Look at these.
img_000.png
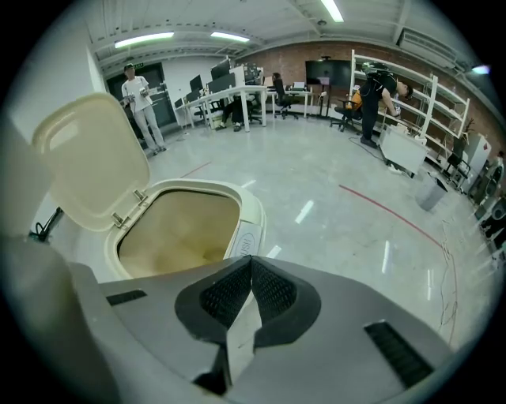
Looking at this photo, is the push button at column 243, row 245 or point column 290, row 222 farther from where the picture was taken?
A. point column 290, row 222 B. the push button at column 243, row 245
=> A. point column 290, row 222
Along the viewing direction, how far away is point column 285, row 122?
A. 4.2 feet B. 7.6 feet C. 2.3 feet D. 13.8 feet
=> B. 7.6 feet
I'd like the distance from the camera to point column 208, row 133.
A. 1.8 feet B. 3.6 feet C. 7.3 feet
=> C. 7.3 feet
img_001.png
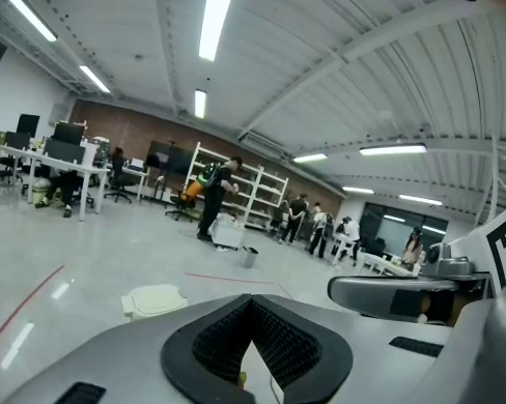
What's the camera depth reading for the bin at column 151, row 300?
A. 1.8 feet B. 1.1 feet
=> A. 1.8 feet
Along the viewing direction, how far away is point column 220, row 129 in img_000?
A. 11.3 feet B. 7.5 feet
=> B. 7.5 feet
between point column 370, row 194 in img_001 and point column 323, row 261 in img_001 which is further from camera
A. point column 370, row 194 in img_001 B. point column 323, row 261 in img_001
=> A. point column 370, row 194 in img_001
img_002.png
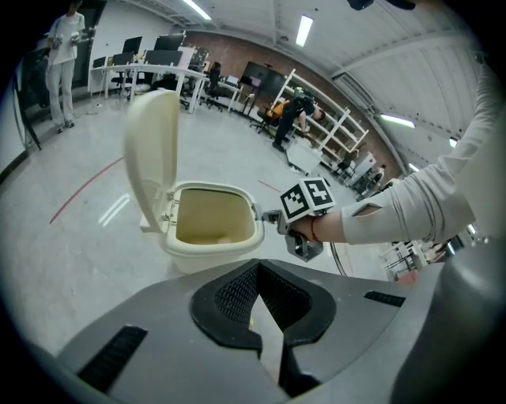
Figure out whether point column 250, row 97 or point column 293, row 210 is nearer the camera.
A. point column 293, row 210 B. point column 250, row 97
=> A. point column 293, row 210
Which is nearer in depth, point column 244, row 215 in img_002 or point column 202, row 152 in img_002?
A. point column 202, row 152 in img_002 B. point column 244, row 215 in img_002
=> B. point column 244, row 215 in img_002
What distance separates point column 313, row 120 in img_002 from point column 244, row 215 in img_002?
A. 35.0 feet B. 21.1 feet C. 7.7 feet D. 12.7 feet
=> D. 12.7 feet
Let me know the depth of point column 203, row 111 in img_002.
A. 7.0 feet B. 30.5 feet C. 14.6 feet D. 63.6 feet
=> A. 7.0 feet
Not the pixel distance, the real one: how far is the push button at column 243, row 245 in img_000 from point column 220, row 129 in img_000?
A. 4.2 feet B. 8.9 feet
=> B. 8.9 feet
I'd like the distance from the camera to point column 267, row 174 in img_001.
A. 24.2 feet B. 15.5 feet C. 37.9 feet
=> B. 15.5 feet
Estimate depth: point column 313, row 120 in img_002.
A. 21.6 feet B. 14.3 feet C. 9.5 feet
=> C. 9.5 feet
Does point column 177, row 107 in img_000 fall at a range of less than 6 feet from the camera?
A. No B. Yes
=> A. No
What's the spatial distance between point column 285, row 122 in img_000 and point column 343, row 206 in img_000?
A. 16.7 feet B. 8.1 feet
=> B. 8.1 feet
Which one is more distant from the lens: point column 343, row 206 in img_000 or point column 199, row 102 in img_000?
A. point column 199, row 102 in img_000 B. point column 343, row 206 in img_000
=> A. point column 199, row 102 in img_000
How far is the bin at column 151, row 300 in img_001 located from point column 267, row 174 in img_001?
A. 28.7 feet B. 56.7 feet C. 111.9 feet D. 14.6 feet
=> D. 14.6 feet
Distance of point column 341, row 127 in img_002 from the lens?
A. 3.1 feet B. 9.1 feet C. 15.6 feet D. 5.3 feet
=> B. 9.1 feet
